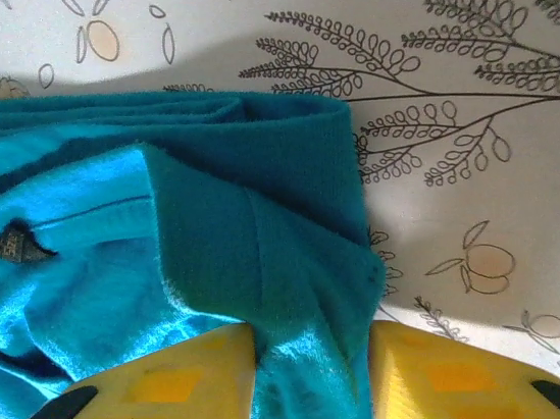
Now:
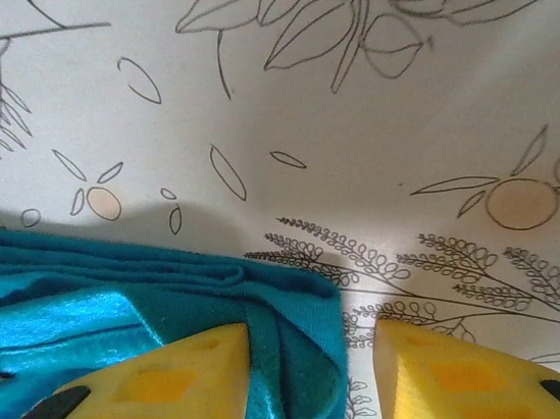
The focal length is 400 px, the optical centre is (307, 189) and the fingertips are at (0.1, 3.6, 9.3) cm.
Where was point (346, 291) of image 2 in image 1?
[349, 102]
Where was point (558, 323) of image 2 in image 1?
out of view
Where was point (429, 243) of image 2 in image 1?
[439, 8]
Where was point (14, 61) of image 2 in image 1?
out of view
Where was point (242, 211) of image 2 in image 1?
[229, 15]
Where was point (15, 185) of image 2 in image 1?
[27, 37]
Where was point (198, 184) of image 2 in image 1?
out of view
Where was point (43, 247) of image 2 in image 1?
[62, 106]
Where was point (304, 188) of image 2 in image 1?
out of view
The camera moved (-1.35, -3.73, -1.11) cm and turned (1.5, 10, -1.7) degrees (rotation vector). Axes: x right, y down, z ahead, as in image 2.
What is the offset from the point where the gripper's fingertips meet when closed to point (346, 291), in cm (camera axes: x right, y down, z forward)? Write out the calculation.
In image 1: (349, 102)
Lens distortion: small
Corrected for the turn = (349, 102) rotated by (-1.5, -10, 1.7) degrees = (281, 113)
Shift in y = 113 - 291 = -178 px
Pixels from centre = 113 - 189 = -76 px
Depth = (focal length · move down - pixels from centre · move ahead) / shift = (400 · (-3.73) - (-76) · (-1.11)) / (-178) = (-1492 - 84.36) / (-178) = -1576.36 / (-178) = 8.9 cm
Right of the camera = (x - centre x) · depth / focal length = (346 - 307) · 8.9 / 400 = 0.9 cm
Down from the camera = (y - centre y) · depth / focal length = (291 - 189) · 8.9 / 400 = 2.3 cm
Offset = (right, down, depth) - fingertips = (0.9, 2.3, 8.9) - (0.1, 3.6, 9.3) = (0.8, -1.3, -0.4) cm
Is that point where the fingertips would close? maybe
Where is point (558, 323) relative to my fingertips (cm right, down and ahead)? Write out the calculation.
In image 1: out of view, so can't triangulate
Depth by eye ≈ 8.0 cm
Right of the camera = (x - centre x) · depth / focal length = (558 - 307) · 8.0 / 400 = 5.0 cm
Down from the camera = (y - centre y) · depth / focal length = (323 - 189) · 8.0 / 400 = 2.7 cm
Offset = (right, down, depth) - fingertips = (5.0, 2.7, 8.0) - (0.1, 3.6, 9.3) = (4.9, -0.9, -1.3) cm
Is that point where the fingertips would close? maybe
